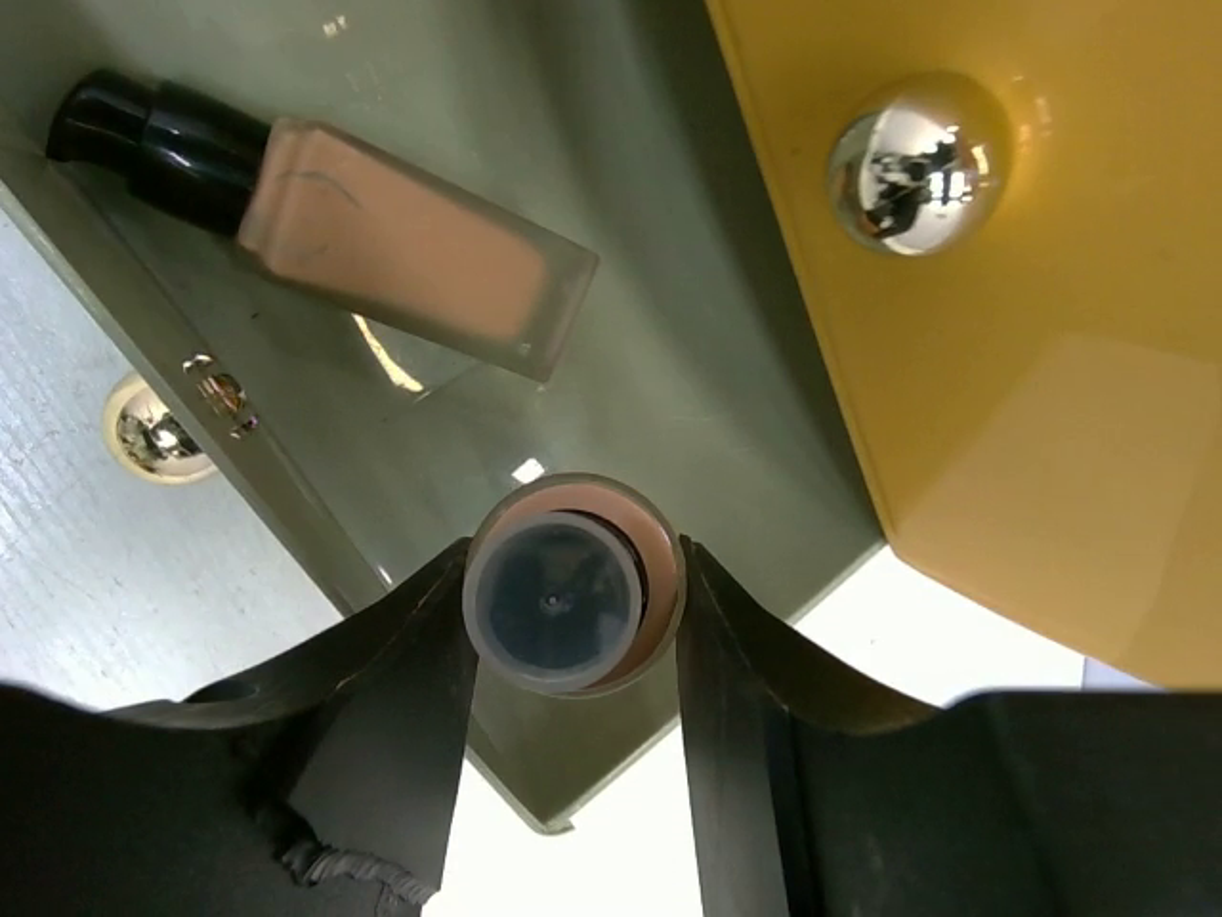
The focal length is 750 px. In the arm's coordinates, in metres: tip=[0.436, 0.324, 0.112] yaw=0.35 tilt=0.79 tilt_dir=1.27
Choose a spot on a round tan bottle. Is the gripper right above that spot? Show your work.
Round tan bottle: pixel (558, 597)
Where the gripper would land: (455, 466)
Gap right in the picture ≈ -0.020 m, after correcting for the viewing angle (in raw pixels, the point is right of the landing spot)
Gap up in the picture ≈ 0.008 m, after correcting for the viewing angle (in raw pixels, the point is below the landing spot)
Picture right, in the arm's axes = (cos(yaw), sin(yaw)) = (cos(0.35), sin(0.35)) = (0.939, 0.343)
Picture up, in the arm's axes = (-sin(yaw), cos(yaw)) = (-0.343, 0.939)
Move = gap right · picture right + gap up · picture up = -0.020 · (0.939, 0.343) + 0.008 · (-0.343, 0.939) = (-0.022, 0.001) m
Goal = tip + move = (0.436, 0.324) + (-0.022, 0.001) = (0.414, 0.325) m
Length of the move = √((-0.022)² + 0.001²) = 0.022 m
Lined up (within 0.02 m)? 0.022 ≥ 0.02, so no
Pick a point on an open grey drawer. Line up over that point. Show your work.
Open grey drawer: pixel (669, 363)
Where the gripper would land: (455, 466)
Gap right in the picture ≈ 0.056 m
Gap up in the picture ≈ 0.028 m
Picture right, in the arm's axes = (cos(yaw), sin(yaw)) = (cos(0.35), sin(0.35)) = (0.939, 0.343)
Picture up, in the arm's axes = (-sin(yaw), cos(yaw)) = (-0.343, 0.939)
Move = gap right · picture right + gap up · picture up = 0.056 · (0.939, 0.343) + 0.028 · (-0.343, 0.939) = (0.043, 0.045) m
Goal = tip + move = (0.436, 0.324) + (0.043, 0.045) = (0.479, 0.369) m
Length of the move = √(0.043² + 0.045²) = 0.062 m
Already lined up (within 0.02 m)? 0.062 ≥ 0.02, so no
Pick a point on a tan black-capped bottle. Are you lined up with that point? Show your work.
Tan black-capped bottle: pixel (411, 239)
Where the gripper would land: (455, 466)
Gap right in the picture ≈ -0.019 m
Gap up in the picture ≈ 0.060 m
Picture right, in the arm's axes = (cos(yaw), sin(yaw)) = (cos(0.35), sin(0.35)) = (0.939, 0.343)
Picture up, in the arm's axes = (-sin(yaw), cos(yaw)) = (-0.343, 0.939)
Move = gap right · picture right + gap up · picture up = -0.019 · (0.939, 0.343) + 0.060 · (-0.343, 0.939) = (-0.038, 0.050) m
Goal = tip + move = (0.436, 0.324) + (-0.038, 0.050) = (0.398, 0.374) m
Length of the move = √((-0.038)² + 0.050²) = 0.063 m
Lined up (within 0.02 m)? 0.063 ≥ 0.02, so no
